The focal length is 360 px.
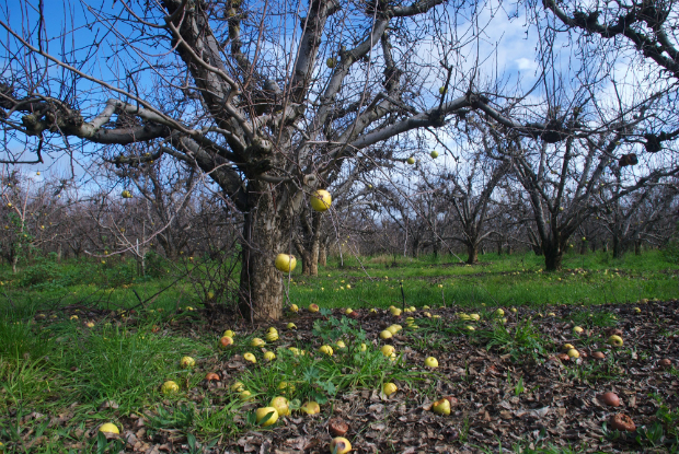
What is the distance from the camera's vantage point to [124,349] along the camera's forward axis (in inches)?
90.0

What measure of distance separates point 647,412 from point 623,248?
21.2 metres

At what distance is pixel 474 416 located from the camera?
6.41 ft

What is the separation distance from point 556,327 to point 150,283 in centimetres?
842

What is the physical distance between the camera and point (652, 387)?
222cm

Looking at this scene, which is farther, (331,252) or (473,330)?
(331,252)

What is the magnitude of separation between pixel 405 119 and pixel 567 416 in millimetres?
2805

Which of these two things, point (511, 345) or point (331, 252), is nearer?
point (511, 345)

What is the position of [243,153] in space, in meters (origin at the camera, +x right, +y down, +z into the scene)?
(-0.78, -0.60, 2.96)

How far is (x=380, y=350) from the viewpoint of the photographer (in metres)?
2.37

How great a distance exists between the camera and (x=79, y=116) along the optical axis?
2.49 m

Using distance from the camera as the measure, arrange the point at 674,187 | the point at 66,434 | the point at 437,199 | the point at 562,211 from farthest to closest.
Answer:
the point at 437,199 > the point at 562,211 > the point at 674,187 > the point at 66,434

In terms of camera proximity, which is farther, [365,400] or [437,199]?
[437,199]

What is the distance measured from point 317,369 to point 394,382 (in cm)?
50

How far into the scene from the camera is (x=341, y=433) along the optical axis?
68.2 inches

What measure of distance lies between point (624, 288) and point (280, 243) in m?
6.04

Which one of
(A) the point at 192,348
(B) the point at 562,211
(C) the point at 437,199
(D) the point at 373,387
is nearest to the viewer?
(D) the point at 373,387

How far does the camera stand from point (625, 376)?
94.5 inches

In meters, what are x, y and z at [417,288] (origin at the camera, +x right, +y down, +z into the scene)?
(1.42, 1.11, 6.56)

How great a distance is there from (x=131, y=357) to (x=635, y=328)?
4.14 meters

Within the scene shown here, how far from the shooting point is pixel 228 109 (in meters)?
2.40

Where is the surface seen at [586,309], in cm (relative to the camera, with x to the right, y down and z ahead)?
(288, 96, 422)

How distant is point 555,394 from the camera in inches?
86.0
